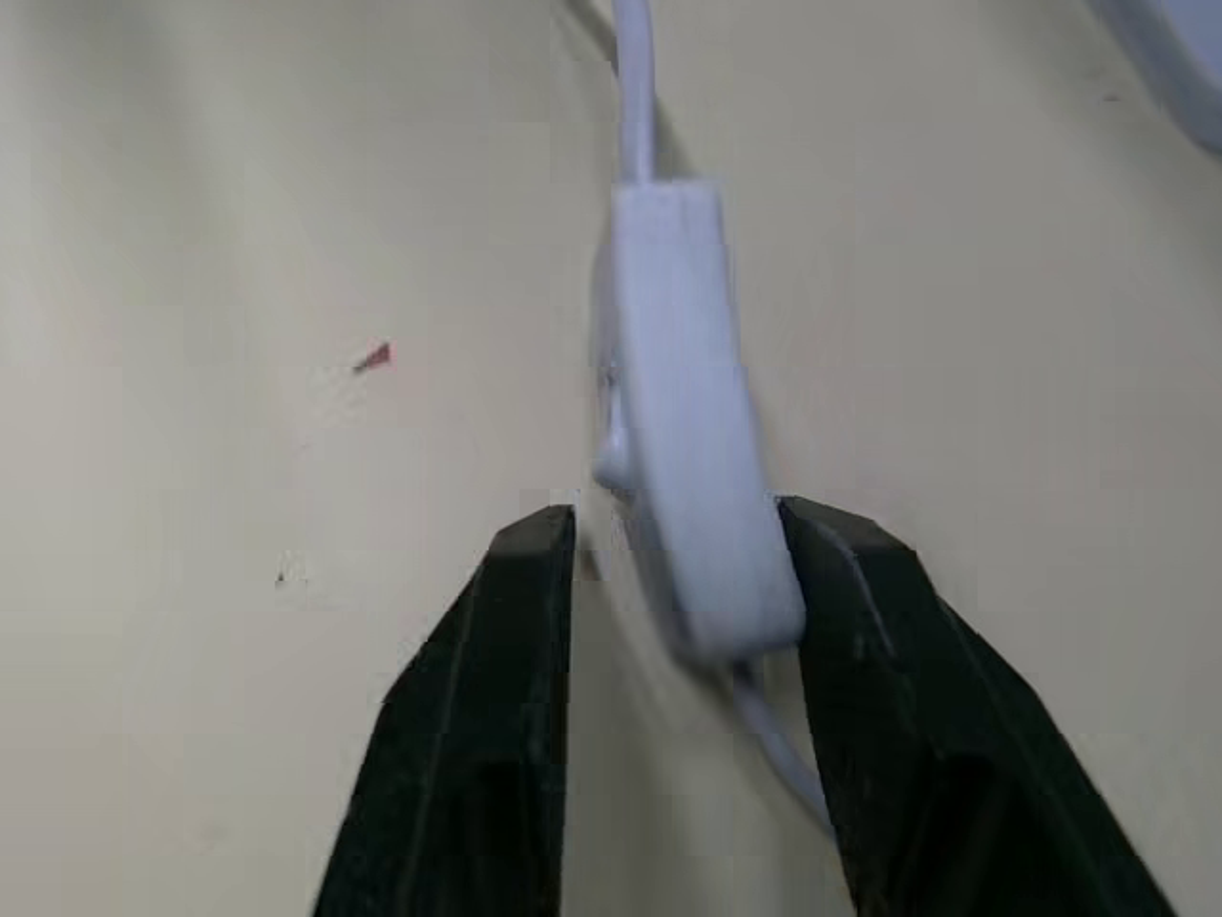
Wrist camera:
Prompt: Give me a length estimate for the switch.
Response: 0.056 m

